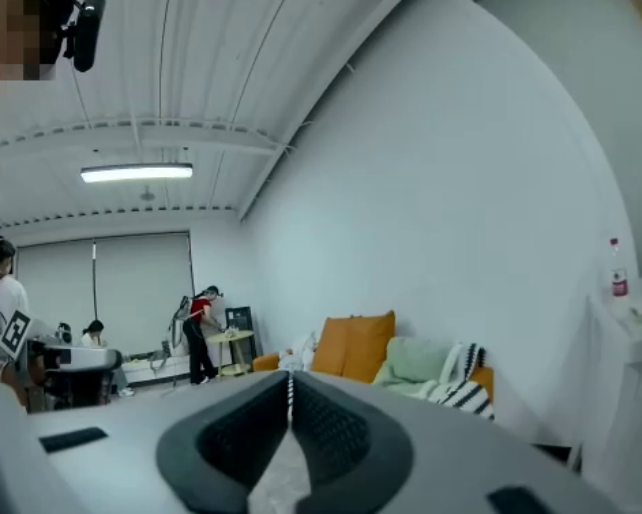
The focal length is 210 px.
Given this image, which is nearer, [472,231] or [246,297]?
[472,231]

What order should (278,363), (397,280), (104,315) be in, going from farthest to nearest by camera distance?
1. (104,315)
2. (278,363)
3. (397,280)

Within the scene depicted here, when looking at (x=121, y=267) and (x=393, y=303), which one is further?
(x=121, y=267)

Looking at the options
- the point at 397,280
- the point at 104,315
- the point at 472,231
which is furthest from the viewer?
the point at 104,315

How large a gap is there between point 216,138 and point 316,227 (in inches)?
56.45

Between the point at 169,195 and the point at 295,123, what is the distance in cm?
240.8

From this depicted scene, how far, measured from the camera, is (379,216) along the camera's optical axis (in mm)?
1385

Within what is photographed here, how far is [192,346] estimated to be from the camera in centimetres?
248.5

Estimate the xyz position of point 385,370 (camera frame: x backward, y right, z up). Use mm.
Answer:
(-1030, 366, -609)

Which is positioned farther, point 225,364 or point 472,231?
point 225,364

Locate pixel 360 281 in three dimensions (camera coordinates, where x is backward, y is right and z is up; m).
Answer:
(-1.548, 0.299, -0.182)

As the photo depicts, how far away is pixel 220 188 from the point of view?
120.28 inches

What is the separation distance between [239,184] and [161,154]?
133.4 centimetres

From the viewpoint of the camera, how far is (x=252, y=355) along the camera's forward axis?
2882mm

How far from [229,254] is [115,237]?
7.433 ft

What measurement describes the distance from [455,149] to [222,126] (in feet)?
7.006

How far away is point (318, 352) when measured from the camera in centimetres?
155.7

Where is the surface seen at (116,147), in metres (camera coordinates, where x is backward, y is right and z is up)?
(-1.448, -2.164, 1.269)

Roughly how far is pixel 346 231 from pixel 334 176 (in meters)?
0.495

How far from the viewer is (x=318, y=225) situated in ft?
6.454

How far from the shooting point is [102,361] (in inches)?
6.27

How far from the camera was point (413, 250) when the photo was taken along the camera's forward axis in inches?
46.76

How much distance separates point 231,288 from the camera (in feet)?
11.409
